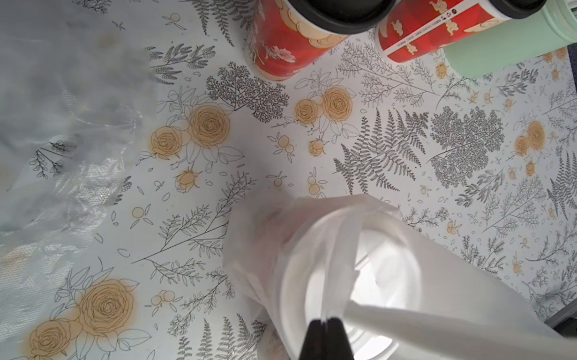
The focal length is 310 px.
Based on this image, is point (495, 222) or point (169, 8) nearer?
point (169, 8)

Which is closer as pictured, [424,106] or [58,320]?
[58,320]

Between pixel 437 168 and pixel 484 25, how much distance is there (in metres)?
0.190

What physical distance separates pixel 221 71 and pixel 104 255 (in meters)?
0.190

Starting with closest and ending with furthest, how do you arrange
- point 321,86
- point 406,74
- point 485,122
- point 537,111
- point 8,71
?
1. point 8,71
2. point 321,86
3. point 406,74
4. point 485,122
5. point 537,111

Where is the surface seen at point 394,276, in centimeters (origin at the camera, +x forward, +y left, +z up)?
(17.5, -6.0, -5.0)

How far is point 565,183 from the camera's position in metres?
0.495

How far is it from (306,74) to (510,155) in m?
0.346

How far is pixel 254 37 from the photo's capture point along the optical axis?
26.9 centimetres

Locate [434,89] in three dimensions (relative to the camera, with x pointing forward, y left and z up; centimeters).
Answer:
(41.1, -20.4, 11.8)

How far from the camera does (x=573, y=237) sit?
0.496 meters

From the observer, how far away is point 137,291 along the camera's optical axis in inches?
12.00

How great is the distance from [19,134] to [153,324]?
0.187 m

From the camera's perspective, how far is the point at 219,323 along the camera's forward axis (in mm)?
325

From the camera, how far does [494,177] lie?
443 millimetres

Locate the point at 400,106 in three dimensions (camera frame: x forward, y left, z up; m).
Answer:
(0.394, -0.149, 0.091)

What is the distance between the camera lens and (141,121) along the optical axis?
12.00 inches

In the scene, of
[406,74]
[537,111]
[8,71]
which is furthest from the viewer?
[537,111]

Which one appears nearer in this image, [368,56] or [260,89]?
[260,89]

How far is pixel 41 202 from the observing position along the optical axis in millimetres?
283

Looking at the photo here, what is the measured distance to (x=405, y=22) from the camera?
319 mm

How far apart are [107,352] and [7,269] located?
0.100 metres

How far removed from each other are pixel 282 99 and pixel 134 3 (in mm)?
163
